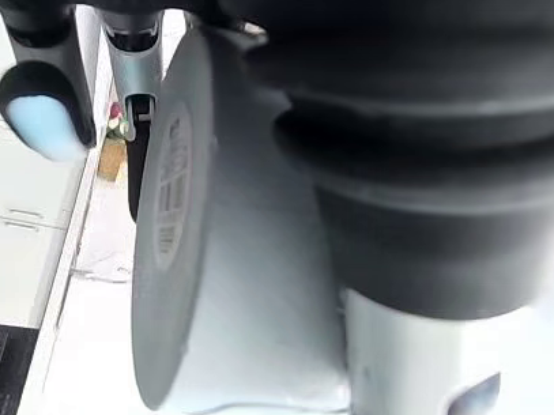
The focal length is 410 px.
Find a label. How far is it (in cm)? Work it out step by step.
Location: (174, 162)
Edges: (168, 267), (178, 106)
Span in the image = √((178 - 168)² + (267 - 106)²) = 161 px
Physical span ≈ 3.7 cm
Depth = focal length · physical span / span in the image = 410 · 3.7 / 161 = 9.4 cm
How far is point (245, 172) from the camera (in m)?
0.074
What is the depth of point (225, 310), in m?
0.073
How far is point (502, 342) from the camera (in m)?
0.068
